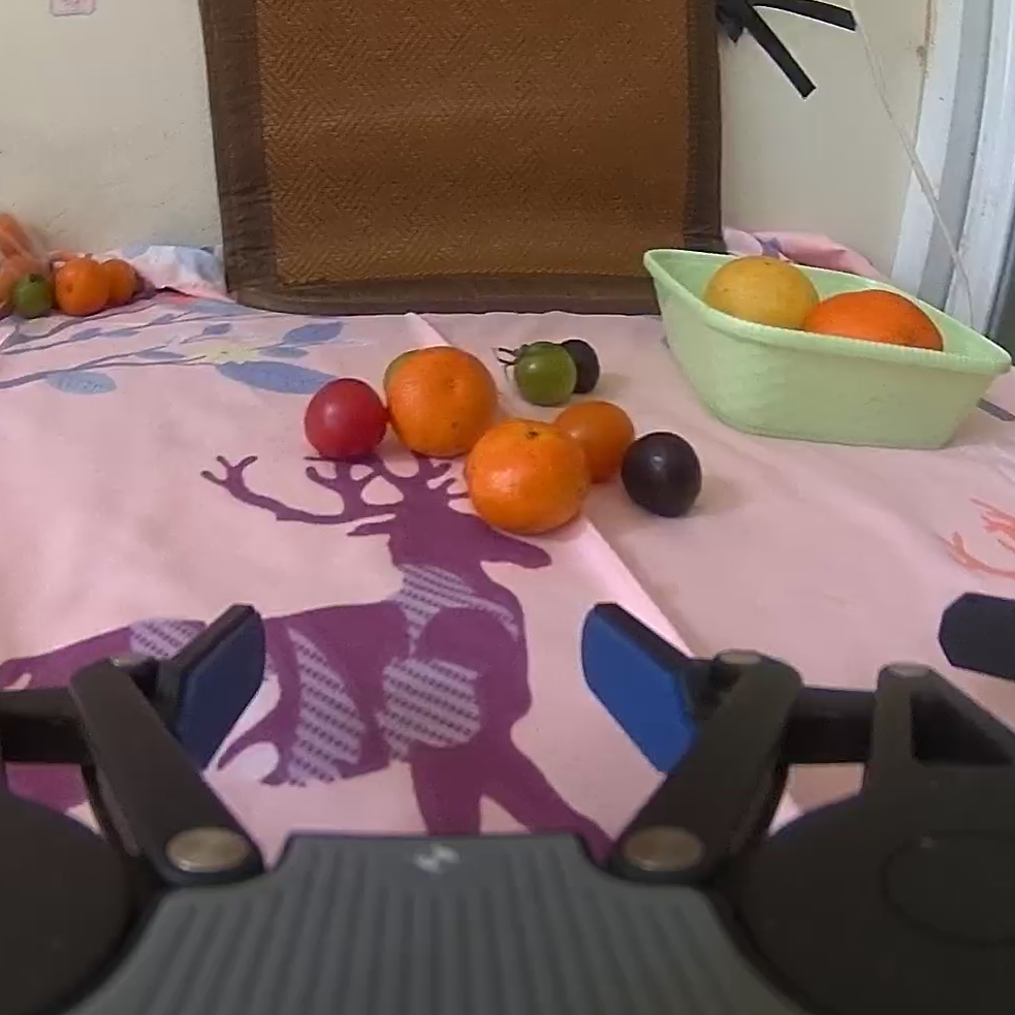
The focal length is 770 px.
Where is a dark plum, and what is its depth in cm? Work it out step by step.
Location: (661, 474)
Edge pixels: (654, 515), (668, 433)
Apparent size = √((668 - 654)² + (515 - 433)²) = 83 px
True size ≈ 2.9 cm
Distance from the camera = focal length × true size / apparent size = 770 × 2.9 / 83 = 26.9 cm
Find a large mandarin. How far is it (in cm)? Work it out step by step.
Location: (441, 401)
Edge pixels: (433, 346), (452, 459)
Apparent size = √((452 - 433)² + (459 - 346)²) = 115 px
True size ≈ 4.3 cm
Distance from the camera = focal length × true size / apparent size = 770 × 4.3 / 115 = 28.8 cm
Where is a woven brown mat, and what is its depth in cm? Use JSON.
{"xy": [468, 82], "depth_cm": 51.1}
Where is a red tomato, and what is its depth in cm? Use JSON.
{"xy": [346, 417], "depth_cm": 27.8}
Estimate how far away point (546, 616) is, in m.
0.209
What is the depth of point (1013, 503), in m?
0.280
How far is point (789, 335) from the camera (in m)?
0.289
